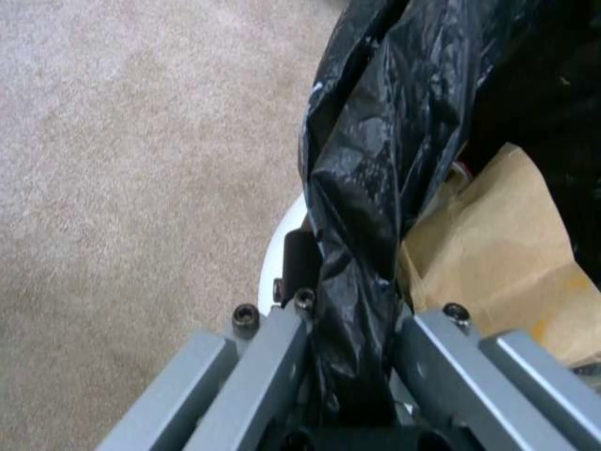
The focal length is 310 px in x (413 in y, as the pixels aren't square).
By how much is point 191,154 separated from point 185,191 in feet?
0.210

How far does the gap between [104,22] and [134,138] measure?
0.829 feet

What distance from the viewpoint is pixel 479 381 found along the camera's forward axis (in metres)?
0.080

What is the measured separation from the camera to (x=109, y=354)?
0.400 metres

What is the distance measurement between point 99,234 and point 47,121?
0.637 ft

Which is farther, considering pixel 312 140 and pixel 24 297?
pixel 24 297

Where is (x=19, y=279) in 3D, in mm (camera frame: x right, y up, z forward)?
(-376, -54, 406)

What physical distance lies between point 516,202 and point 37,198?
23.13 inches

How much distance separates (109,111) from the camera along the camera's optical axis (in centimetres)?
55.0

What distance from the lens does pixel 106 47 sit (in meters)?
0.608

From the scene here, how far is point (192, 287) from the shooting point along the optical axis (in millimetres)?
465

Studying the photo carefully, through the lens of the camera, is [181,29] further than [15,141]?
Yes

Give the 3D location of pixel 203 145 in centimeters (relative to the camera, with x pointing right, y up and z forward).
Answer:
(-18.2, 11.3, 57.5)

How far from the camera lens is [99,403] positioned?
377 millimetres

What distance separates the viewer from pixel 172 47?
2.155 feet

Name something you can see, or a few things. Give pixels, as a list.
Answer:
- black bag (356, 207)

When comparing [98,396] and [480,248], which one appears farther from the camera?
[98,396]

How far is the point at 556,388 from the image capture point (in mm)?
79
